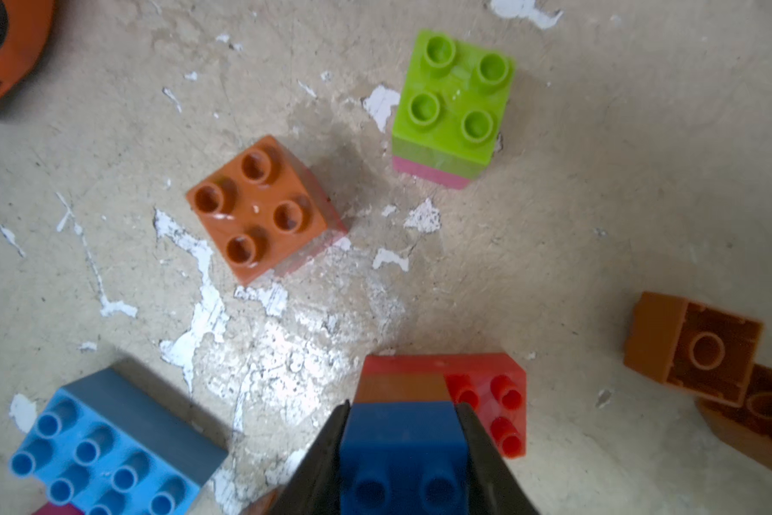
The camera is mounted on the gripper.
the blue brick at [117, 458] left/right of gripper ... Left
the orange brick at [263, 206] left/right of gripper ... Left
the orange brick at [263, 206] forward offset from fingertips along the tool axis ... 2.1 centimeters
